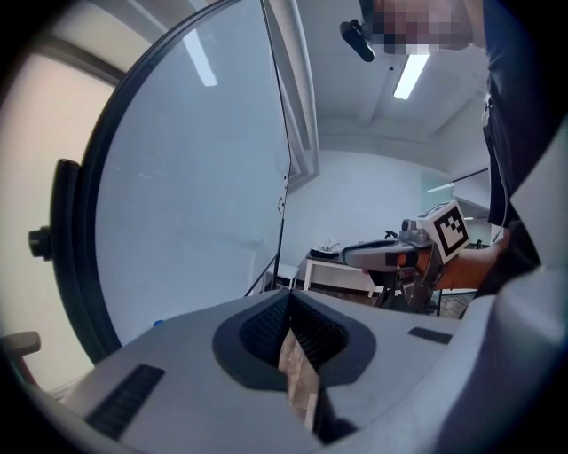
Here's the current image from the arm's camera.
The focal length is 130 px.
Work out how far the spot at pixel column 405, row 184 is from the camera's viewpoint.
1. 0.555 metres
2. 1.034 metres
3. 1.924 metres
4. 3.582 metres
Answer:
3.
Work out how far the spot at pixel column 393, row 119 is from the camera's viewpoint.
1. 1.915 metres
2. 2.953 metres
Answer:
1.
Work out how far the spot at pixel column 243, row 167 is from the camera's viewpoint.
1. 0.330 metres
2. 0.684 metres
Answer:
1.
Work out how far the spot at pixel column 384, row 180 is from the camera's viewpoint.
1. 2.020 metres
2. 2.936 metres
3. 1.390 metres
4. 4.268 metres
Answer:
1.
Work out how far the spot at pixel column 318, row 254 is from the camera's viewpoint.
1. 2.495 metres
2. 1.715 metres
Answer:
2.
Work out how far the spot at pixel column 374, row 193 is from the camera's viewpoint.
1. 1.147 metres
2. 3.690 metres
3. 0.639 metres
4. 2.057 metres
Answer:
4.
